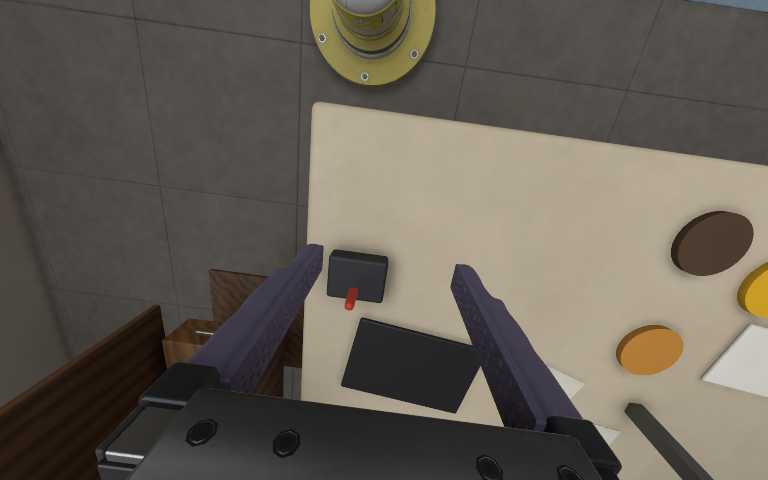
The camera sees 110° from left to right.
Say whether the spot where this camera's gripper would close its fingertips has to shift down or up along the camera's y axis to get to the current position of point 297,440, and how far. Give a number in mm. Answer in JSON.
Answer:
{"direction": "down", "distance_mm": 20}

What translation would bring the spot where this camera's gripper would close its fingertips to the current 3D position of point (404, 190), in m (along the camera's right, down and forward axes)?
(0.031, -0.097, 0.269)

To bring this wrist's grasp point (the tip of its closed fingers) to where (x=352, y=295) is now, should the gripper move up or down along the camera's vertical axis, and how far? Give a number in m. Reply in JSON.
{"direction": "down", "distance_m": 0.066}

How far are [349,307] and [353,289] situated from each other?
40 mm

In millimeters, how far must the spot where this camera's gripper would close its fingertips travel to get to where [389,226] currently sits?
293

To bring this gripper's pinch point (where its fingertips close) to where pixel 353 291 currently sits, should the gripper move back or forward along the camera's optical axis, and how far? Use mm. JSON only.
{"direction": "forward", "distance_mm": 243}

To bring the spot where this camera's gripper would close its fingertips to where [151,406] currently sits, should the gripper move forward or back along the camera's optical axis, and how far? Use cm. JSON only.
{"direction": "back", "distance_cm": 10.8}

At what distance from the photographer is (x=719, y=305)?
485mm

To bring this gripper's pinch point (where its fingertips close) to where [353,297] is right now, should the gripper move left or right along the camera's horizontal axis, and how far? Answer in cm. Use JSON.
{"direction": "left", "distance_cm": 4.7}

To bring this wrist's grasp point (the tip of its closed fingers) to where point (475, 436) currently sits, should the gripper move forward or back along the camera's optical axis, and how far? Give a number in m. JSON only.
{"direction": "back", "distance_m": 0.113}

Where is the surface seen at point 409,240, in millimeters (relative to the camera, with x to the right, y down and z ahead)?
(44, 1, 465)

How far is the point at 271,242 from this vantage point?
123.3cm

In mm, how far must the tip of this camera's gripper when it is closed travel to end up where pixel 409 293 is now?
345

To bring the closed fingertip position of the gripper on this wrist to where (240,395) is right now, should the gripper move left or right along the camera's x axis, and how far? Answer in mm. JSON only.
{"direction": "left", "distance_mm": 32}

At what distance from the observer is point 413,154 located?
41.7 centimetres

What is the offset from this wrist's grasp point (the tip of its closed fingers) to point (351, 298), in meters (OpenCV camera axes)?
(-0.050, 0.069, 0.224)

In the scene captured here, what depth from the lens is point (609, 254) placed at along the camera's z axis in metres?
0.460

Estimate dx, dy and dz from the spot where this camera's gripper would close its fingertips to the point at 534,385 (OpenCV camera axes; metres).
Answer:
(0.043, 0.027, -0.086)
